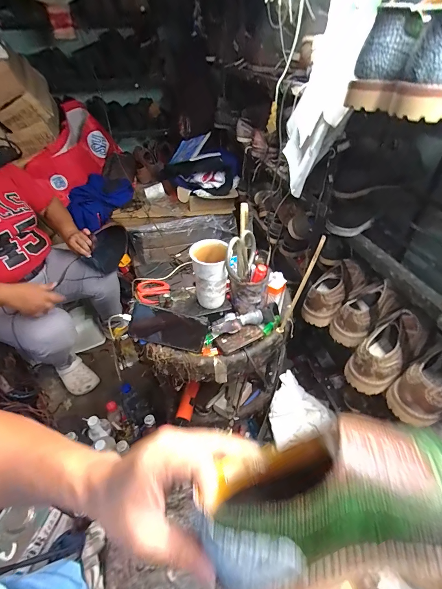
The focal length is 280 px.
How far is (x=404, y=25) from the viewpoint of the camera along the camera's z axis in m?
0.360

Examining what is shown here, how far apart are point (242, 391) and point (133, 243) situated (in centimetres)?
82.1

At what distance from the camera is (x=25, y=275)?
0.932 meters

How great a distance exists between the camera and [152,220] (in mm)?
1259

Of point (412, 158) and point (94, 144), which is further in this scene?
point (94, 144)

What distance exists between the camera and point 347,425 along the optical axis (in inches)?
8.08

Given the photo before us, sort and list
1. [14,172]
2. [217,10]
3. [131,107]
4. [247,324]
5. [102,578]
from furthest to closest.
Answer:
[131,107] > [14,172] > [217,10] > [247,324] > [102,578]

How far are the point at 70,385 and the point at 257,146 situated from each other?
1119 mm

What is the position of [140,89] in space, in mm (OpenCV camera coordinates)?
(-423, -1083, 1508)

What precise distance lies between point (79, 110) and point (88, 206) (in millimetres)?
434

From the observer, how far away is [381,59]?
384mm

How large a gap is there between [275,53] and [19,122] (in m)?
0.987

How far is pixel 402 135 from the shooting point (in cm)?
73.4

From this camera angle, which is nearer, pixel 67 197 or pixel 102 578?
pixel 102 578

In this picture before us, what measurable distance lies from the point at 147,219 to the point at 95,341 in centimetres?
59.3

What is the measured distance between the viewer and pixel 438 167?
69.9 centimetres

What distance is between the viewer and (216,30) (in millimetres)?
1077

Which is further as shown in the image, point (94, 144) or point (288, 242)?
point (94, 144)

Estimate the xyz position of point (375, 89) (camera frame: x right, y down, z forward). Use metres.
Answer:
(0.217, -0.288, 0.401)

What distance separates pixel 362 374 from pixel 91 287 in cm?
90.0

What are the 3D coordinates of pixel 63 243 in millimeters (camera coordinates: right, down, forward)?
(-739, -239, 1337)

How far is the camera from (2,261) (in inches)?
34.84

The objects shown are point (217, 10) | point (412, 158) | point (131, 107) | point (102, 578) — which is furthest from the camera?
point (131, 107)
